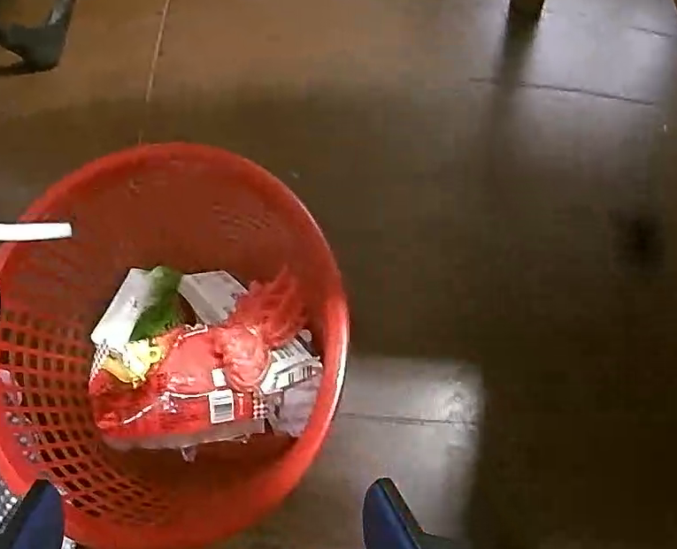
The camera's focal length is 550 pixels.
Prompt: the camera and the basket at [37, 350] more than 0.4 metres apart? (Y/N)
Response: N

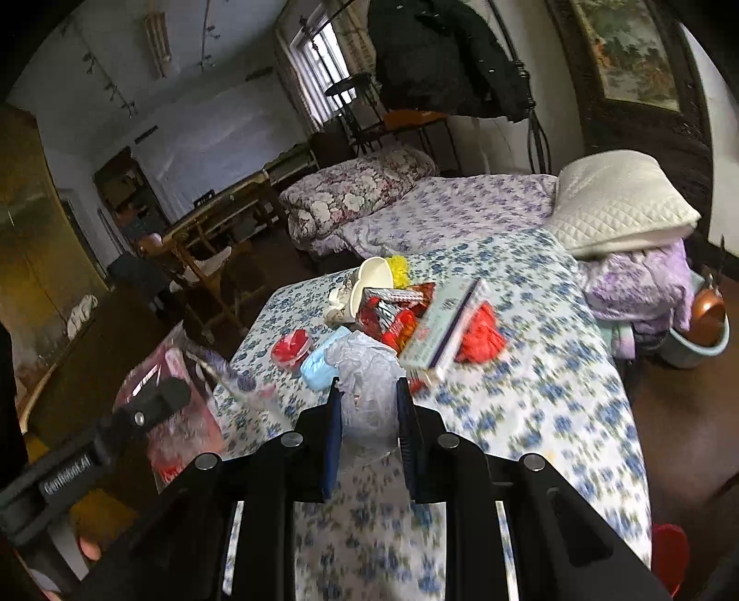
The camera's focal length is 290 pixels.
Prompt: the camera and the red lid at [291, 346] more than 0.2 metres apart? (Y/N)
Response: Y

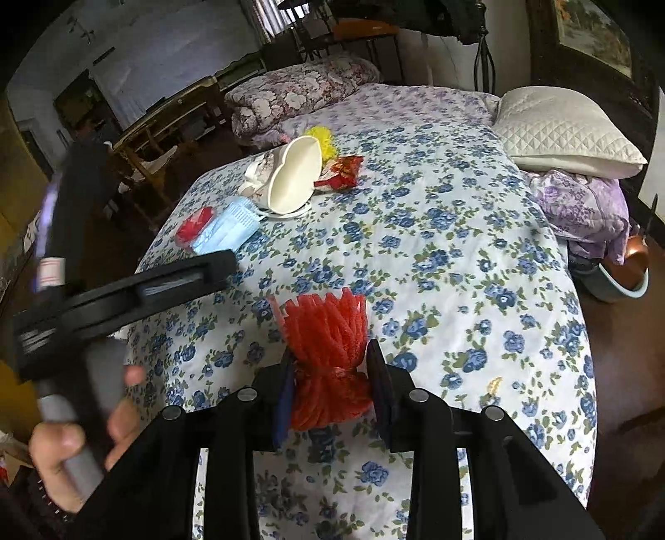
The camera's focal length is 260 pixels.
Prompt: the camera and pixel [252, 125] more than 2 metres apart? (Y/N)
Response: N

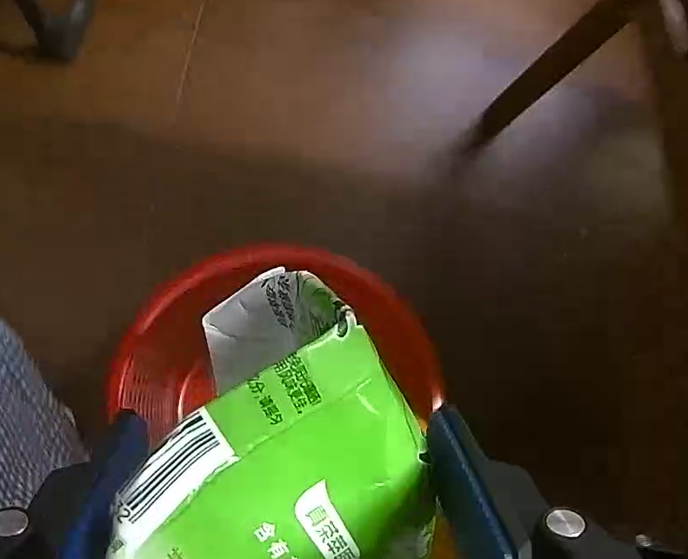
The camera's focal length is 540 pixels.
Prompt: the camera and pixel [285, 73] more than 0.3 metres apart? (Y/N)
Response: Y

